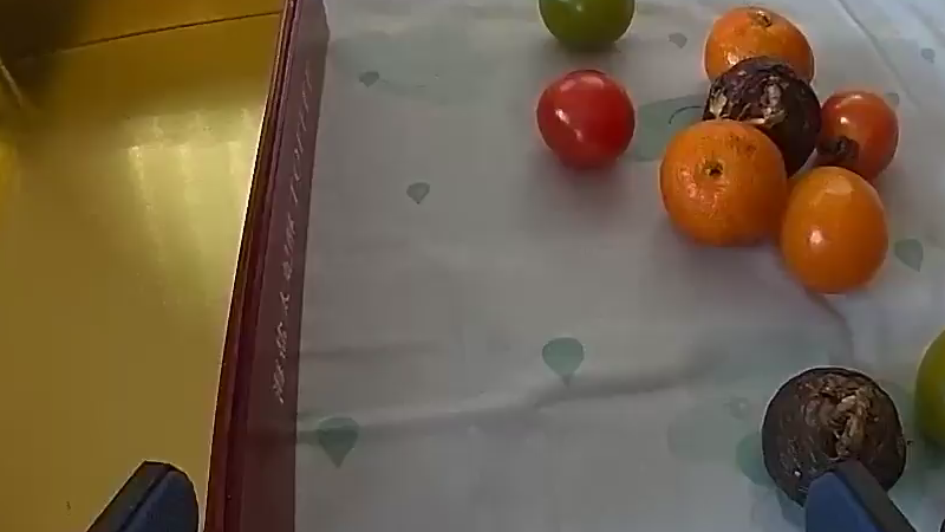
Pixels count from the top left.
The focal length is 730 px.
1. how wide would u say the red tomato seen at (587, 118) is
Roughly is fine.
3 centimetres
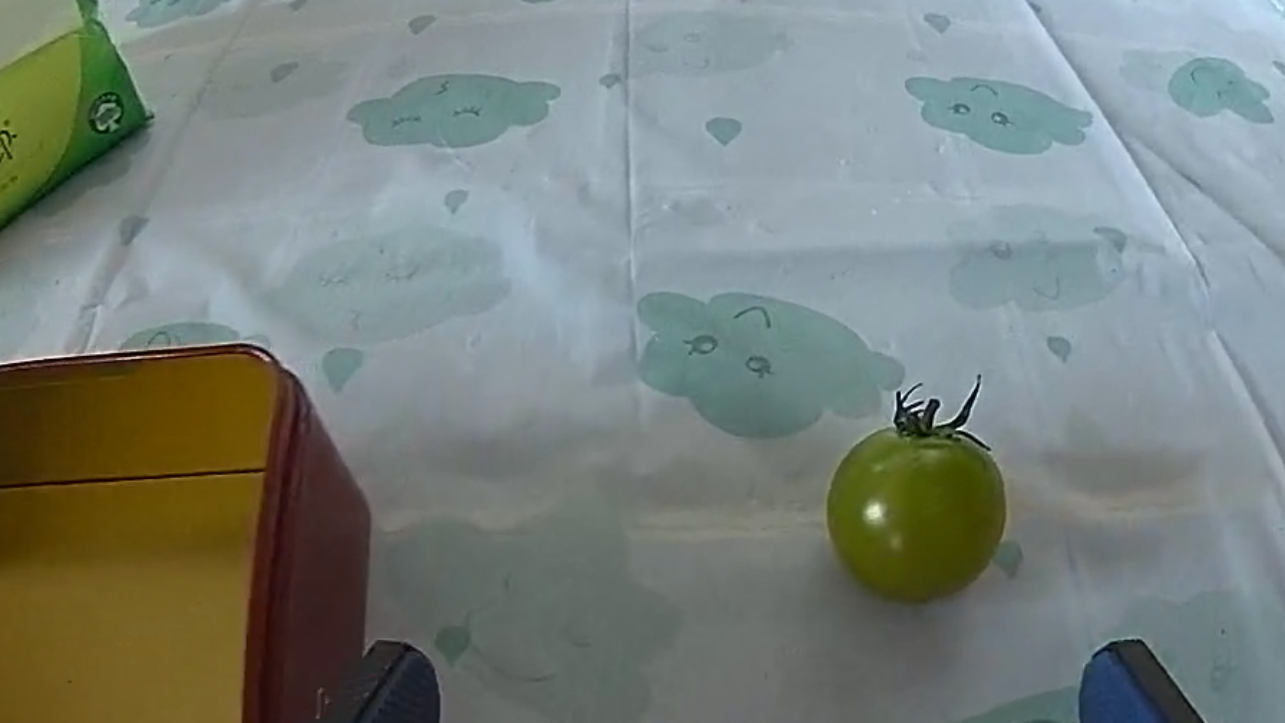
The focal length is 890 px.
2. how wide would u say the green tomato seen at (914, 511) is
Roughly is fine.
4 centimetres
